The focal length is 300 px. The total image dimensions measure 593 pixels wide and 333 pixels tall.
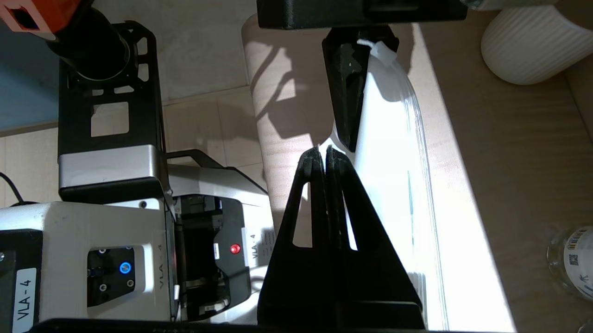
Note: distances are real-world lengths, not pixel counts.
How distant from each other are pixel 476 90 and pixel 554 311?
243 millimetres

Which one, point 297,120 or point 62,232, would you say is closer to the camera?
point 62,232

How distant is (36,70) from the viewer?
963 millimetres

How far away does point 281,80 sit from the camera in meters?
0.36

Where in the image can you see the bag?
(388, 185)

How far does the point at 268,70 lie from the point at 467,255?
301 mm

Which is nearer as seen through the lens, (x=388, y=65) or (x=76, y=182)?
(x=388, y=65)

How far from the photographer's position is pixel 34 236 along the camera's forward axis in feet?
0.71

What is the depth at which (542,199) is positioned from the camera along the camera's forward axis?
0.32 metres

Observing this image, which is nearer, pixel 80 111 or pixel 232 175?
pixel 80 111

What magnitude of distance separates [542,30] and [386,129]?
242mm

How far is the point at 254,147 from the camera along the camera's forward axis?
1.22 metres

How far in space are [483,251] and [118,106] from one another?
0.58 meters

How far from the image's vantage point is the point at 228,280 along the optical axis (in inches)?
32.77

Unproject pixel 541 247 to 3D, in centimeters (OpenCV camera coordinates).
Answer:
(25.2, 8.4, 30.4)

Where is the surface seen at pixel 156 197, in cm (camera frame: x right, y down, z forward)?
(-23.1, 5.1, 48.5)

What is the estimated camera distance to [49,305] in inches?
8.47

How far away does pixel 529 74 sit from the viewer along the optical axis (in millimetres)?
324
